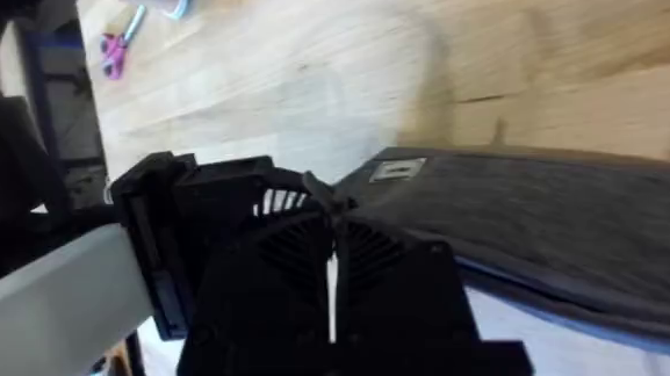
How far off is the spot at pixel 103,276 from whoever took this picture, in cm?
Approximately 20.8 cm.
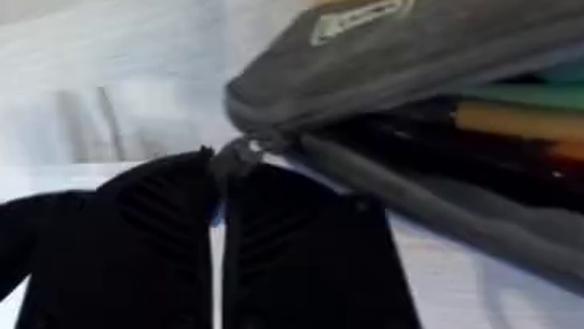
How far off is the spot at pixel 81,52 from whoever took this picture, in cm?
Approximately 33.0 cm.
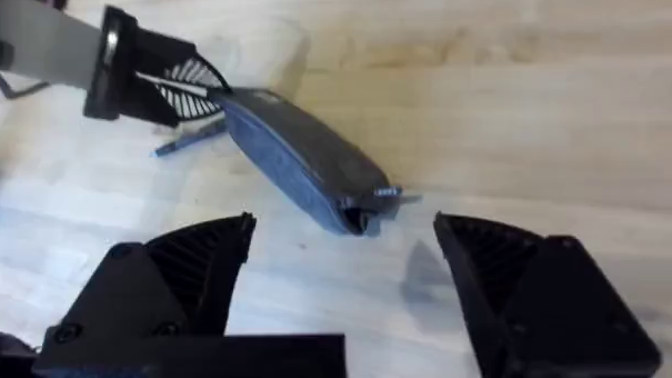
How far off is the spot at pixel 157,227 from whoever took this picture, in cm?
Approximately 55.7 cm.
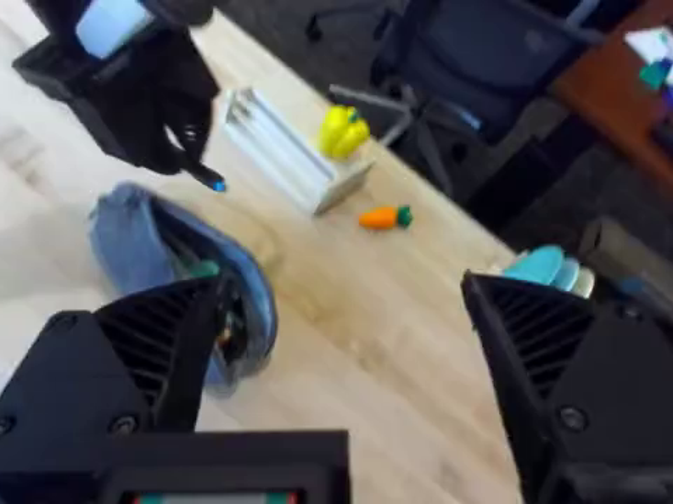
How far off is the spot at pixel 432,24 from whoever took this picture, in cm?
Approximately 140.9 cm.
